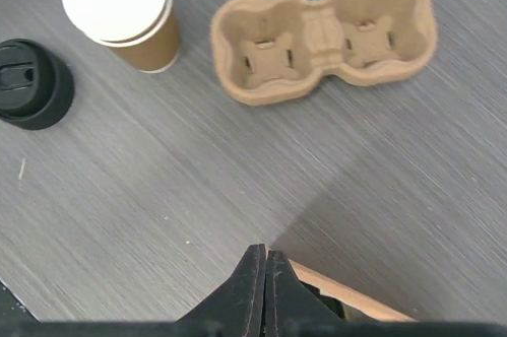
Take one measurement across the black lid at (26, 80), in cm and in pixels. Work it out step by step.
Real size ≈ 8.5 cm
Opposite edges: (1, 118), (47, 50)
Size in the image = √((47 − 1)² + (118 − 50)²) = 82 px
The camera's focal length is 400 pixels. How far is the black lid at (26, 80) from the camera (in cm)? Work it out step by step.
Depth = focal length × real size ÷ size in the image = 400 × 8.5 ÷ 82 = 41.5 cm
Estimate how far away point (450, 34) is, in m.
0.433
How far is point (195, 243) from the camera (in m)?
0.425
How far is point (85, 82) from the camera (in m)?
0.437
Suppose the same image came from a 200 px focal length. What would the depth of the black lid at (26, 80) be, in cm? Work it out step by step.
Depth = focal length × real size ÷ size in the image = 200 × 8.5 ÷ 82 = 20.7 cm
